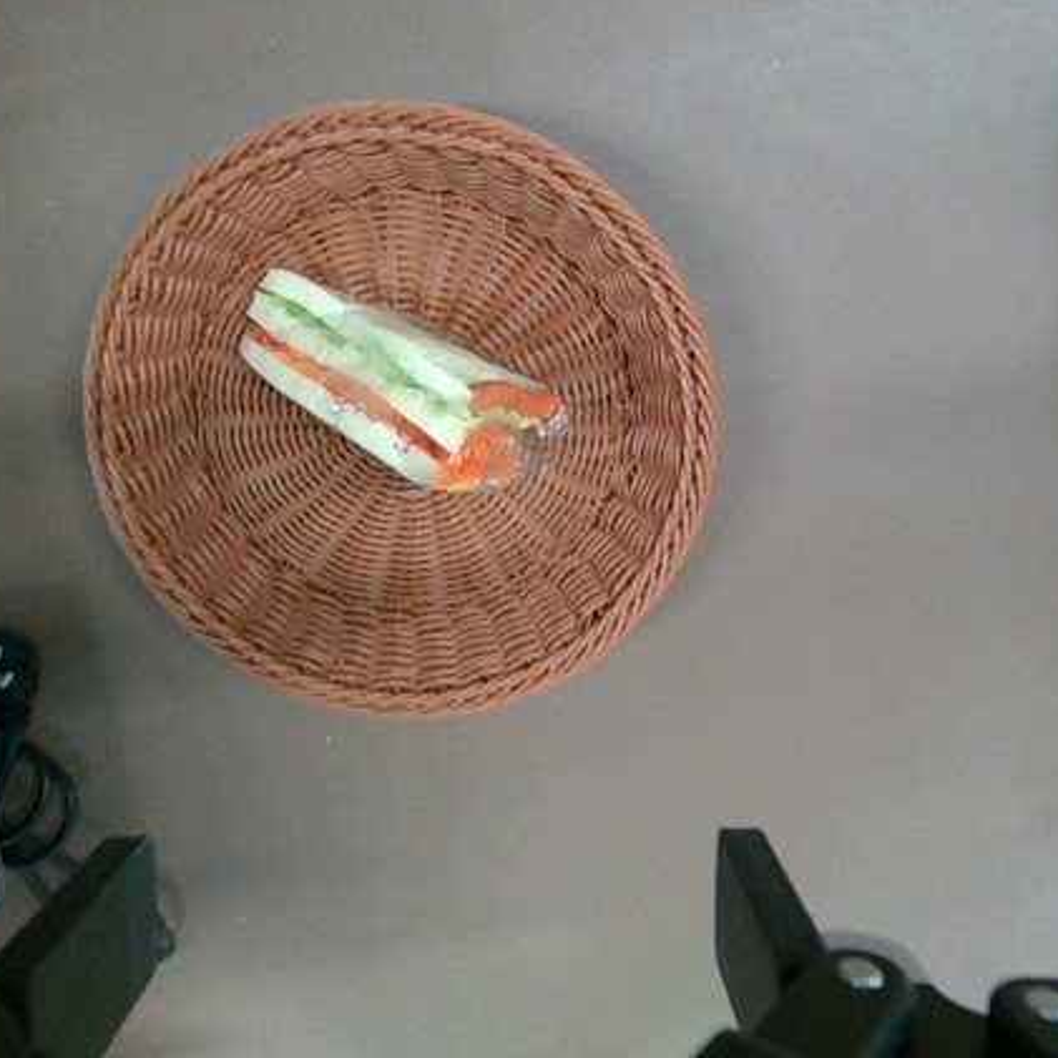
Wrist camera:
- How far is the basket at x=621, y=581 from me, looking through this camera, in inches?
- The camera is separated from the basket at x=621, y=581 by 19.4 in.
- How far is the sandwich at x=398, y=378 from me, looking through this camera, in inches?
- The camera is separated from the sandwich at x=398, y=378 by 15.7 in.
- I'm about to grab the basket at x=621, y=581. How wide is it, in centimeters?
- Measured across, the basket at x=621, y=581 comes to 29.3 cm.
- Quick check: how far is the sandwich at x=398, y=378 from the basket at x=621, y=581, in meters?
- As the crow flies, the sandwich at x=398, y=378 to the basket at x=621, y=581 is 0.164 m.
